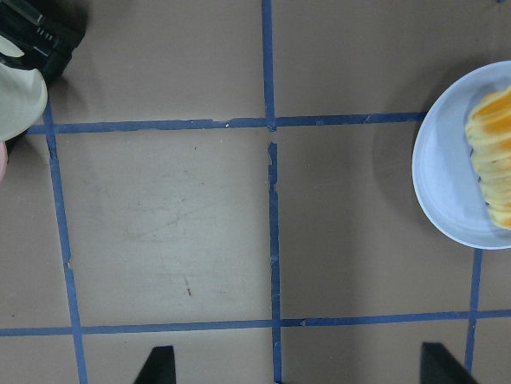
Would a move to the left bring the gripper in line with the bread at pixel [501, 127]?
no
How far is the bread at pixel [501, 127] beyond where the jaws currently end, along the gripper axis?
Estimated 0.251 meters.
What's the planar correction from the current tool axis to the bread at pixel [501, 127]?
The gripper should go 0.226 meters right and 0.113 meters up.
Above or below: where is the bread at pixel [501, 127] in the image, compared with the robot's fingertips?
The bread at pixel [501, 127] appears above the robot's fingertips in the image.
